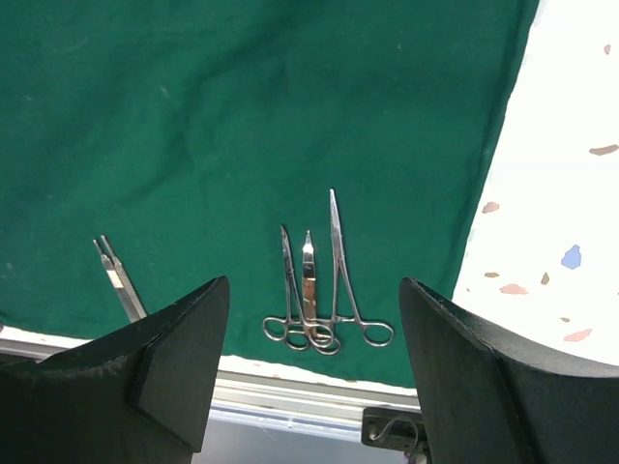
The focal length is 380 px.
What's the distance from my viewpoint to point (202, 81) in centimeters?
21.5 cm
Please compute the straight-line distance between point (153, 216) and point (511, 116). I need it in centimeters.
25.0 cm
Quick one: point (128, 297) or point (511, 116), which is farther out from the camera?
point (128, 297)
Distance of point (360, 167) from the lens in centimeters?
23.5 cm
